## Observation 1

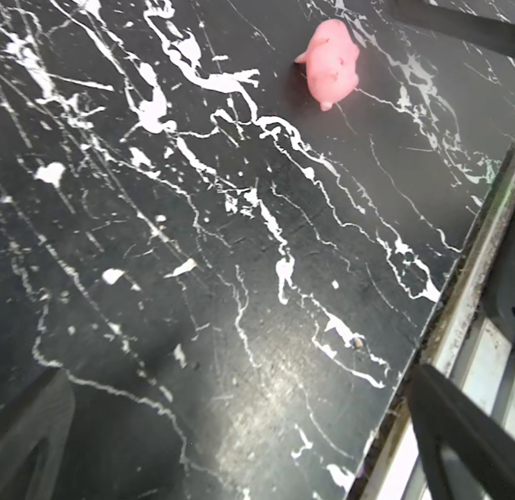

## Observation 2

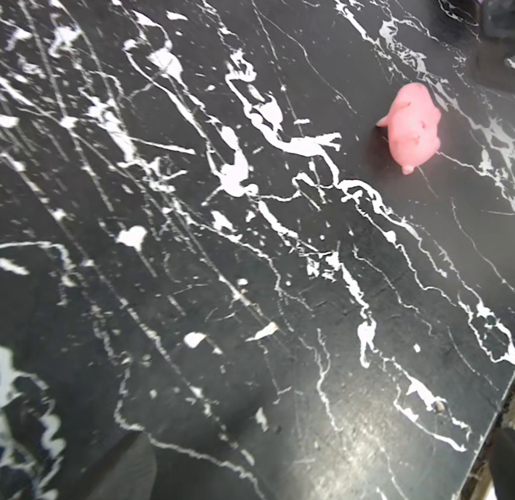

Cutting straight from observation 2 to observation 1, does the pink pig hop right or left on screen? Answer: left
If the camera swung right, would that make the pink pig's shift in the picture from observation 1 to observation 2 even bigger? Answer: no
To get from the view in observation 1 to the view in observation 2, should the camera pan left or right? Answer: left
